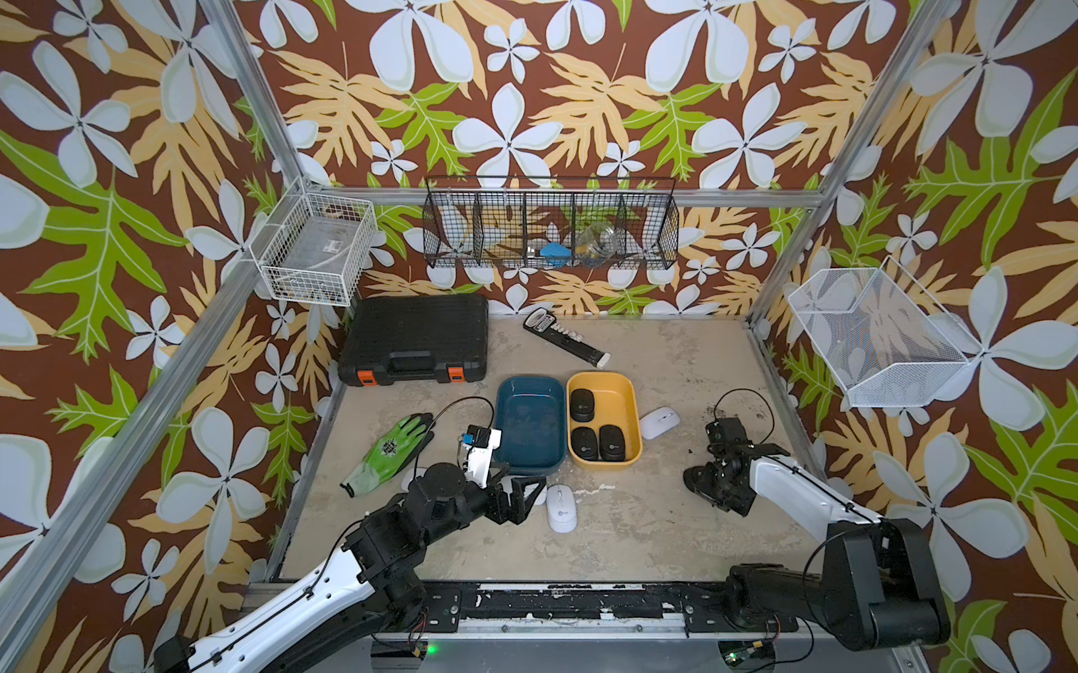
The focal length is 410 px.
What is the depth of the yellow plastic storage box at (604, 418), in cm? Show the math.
Real size: about 23.3 cm
Endpoints: (602, 370), (606, 466)
Size in the image = sqrt((606 - 602)^2 + (466 - 370)^2) = 96 px
Distance from the camera = focal length * real size / size in the image = 410 * 23.3 / 96 = 99.5 cm
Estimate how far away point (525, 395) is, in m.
1.02
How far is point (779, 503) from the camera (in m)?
0.58
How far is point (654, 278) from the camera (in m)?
1.16
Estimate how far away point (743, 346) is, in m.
1.18
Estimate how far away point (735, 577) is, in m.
0.68
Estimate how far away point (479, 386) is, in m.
1.07
